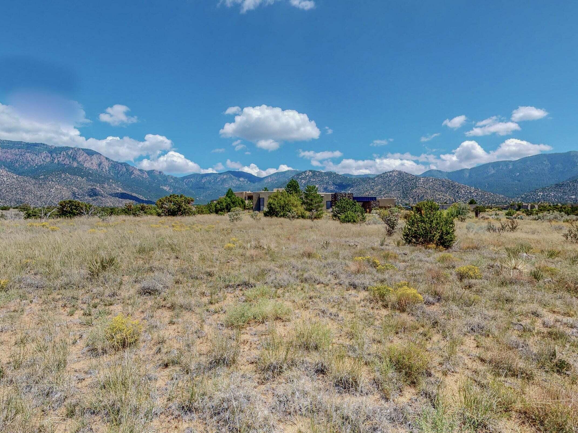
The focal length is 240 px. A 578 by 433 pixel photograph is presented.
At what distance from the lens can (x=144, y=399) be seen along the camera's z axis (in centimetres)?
244

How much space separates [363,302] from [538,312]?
3.29 meters

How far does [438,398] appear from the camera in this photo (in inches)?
107

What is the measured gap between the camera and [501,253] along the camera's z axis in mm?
9719

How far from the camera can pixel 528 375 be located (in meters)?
3.19

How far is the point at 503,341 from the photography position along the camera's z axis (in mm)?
3880

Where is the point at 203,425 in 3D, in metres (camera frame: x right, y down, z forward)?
(-0.85, 2.05, 2.26)

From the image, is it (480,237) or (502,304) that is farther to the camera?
(480,237)

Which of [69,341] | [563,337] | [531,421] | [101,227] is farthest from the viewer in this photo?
[101,227]

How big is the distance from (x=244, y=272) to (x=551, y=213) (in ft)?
129

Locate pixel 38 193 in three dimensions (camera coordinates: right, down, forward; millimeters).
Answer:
(-37330, -3381, 33053)

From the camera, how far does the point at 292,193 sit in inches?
1388

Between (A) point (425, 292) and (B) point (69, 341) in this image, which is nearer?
(B) point (69, 341)

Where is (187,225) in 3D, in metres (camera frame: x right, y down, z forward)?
(-6.98, 0.61, 15.64)

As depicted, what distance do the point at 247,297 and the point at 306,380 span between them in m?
2.72

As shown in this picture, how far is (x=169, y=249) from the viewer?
8.58m

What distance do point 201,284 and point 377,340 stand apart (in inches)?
167

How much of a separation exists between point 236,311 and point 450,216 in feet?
38.3

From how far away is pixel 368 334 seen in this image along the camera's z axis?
13.4ft

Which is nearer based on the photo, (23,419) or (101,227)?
(23,419)

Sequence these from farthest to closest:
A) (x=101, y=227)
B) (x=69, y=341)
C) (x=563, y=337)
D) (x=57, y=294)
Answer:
1. (x=101, y=227)
2. (x=57, y=294)
3. (x=563, y=337)
4. (x=69, y=341)

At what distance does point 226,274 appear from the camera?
673cm

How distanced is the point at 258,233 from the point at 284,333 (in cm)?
927
